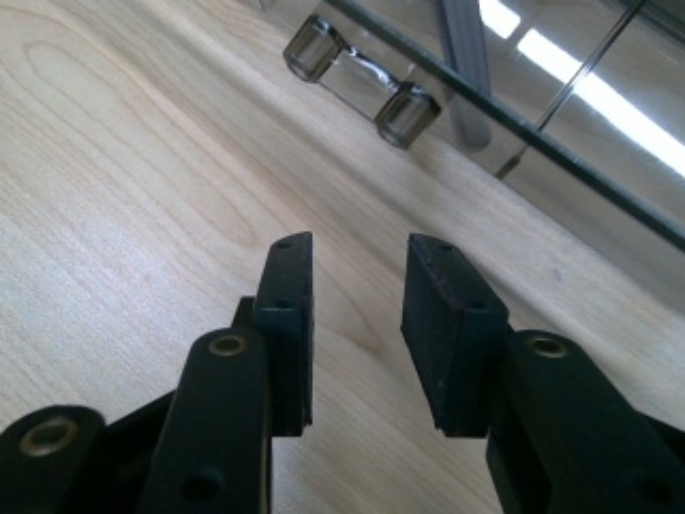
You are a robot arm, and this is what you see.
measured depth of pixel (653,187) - 13.7cm.
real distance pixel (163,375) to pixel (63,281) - 4.3cm.
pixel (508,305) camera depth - 13.4cm.
